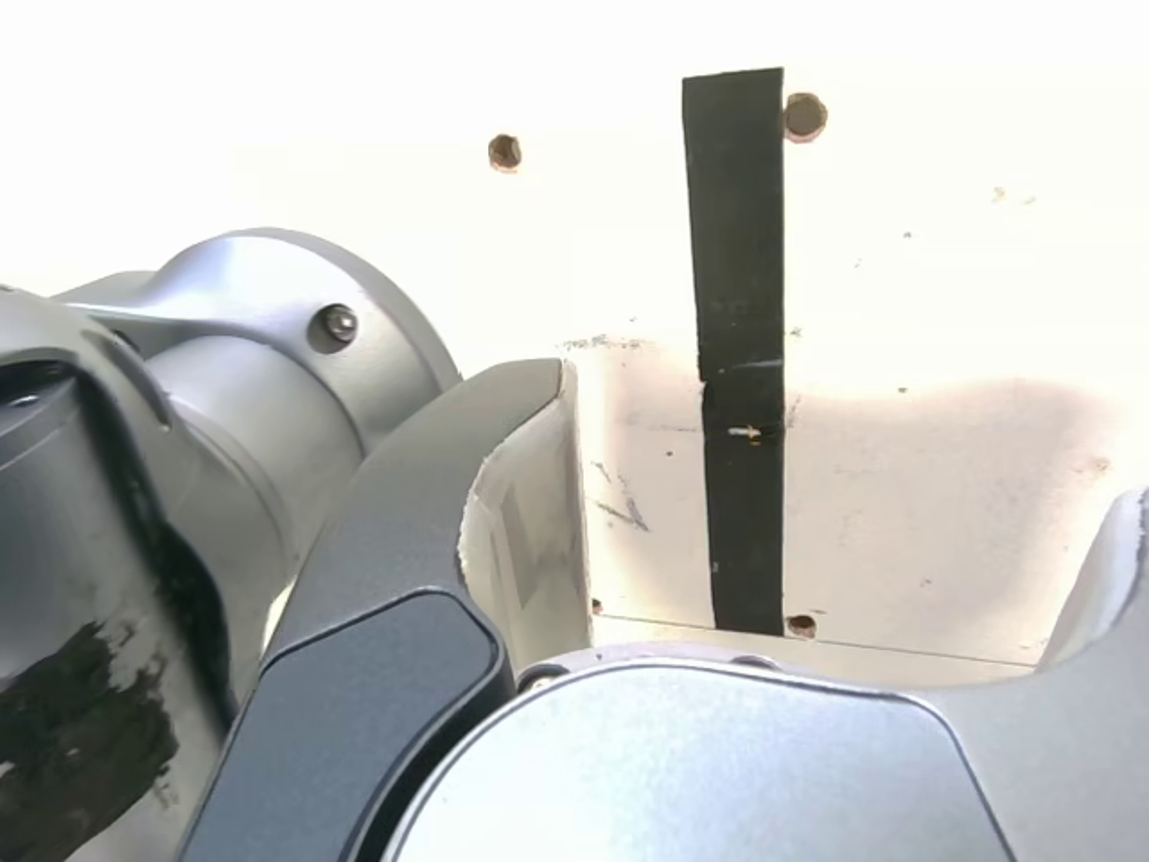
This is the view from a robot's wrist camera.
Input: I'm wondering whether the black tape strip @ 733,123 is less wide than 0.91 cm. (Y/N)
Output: N.
